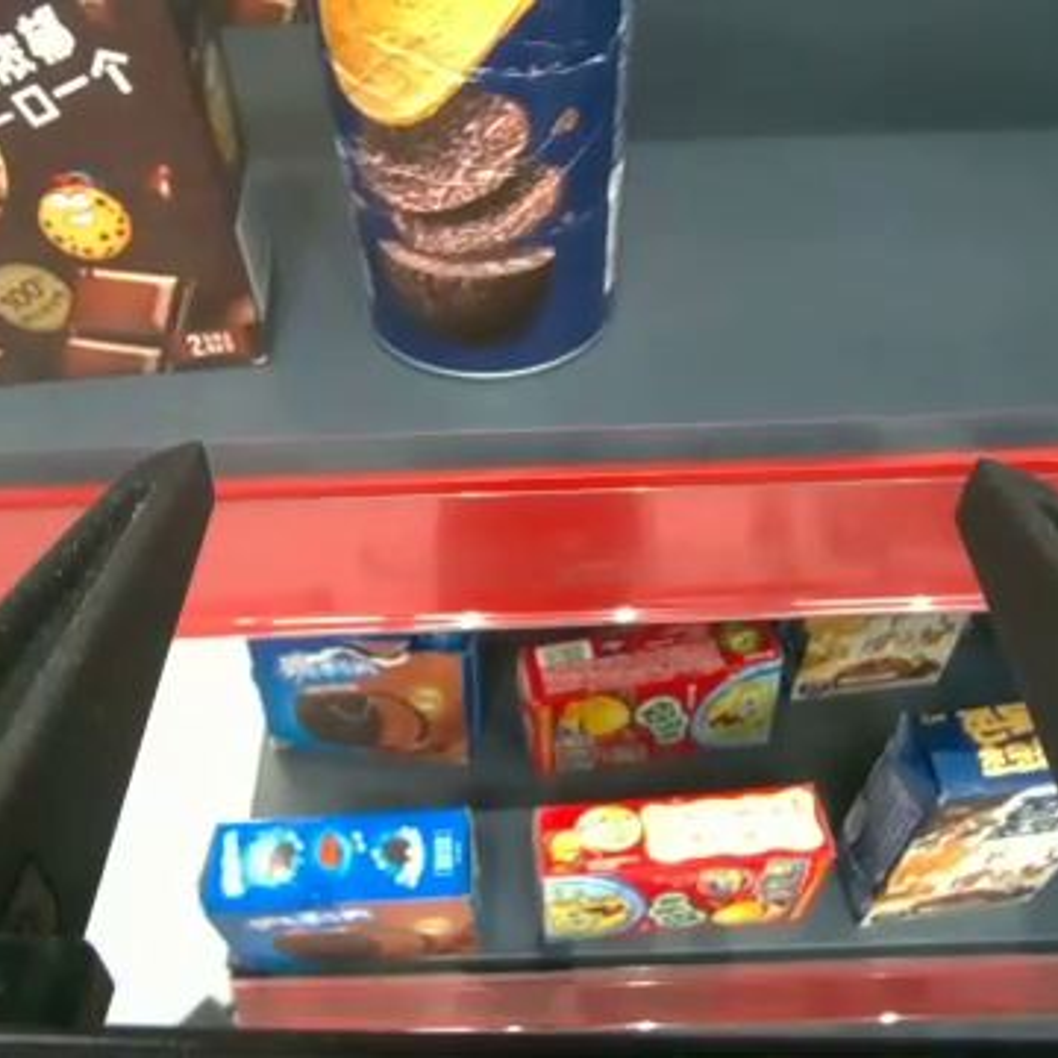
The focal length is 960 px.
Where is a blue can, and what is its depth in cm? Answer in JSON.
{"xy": [480, 83], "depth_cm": 15.7}
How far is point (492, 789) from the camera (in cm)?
53.0
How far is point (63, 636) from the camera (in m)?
0.091
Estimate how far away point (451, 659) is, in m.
0.488
